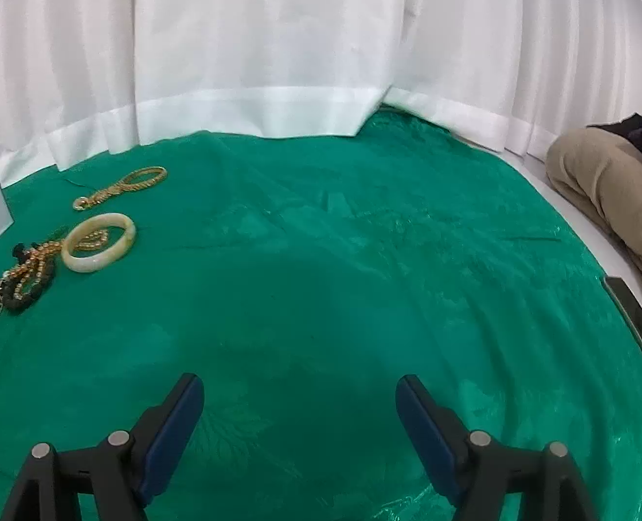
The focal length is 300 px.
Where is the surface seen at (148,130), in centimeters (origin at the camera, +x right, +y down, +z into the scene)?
(-31.7, -25.7, 46.2)

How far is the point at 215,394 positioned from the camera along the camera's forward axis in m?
0.137

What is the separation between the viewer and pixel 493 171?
1.295 feet

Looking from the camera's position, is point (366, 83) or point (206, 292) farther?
point (366, 83)

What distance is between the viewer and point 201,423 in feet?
0.407

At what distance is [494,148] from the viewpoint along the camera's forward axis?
0.567 m

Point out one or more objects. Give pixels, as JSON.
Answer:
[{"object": "pale bangle", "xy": [99, 242]}, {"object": "gold chain", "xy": [122, 186]}]

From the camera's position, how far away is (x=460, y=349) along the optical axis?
167mm

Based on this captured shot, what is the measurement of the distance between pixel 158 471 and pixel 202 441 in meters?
0.069

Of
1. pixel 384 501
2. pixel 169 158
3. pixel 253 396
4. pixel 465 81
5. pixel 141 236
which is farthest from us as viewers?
pixel 465 81

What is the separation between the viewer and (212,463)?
10.9 centimetres

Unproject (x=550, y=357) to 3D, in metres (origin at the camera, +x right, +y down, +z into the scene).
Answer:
(0.166, 0.062, 0.159)

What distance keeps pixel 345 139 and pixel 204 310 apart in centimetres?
38.8

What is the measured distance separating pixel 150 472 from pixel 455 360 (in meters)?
0.165

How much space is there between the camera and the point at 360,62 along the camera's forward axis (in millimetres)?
409

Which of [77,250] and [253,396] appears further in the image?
[77,250]

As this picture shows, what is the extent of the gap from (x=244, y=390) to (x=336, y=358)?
0.053 m

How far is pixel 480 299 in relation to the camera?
201mm
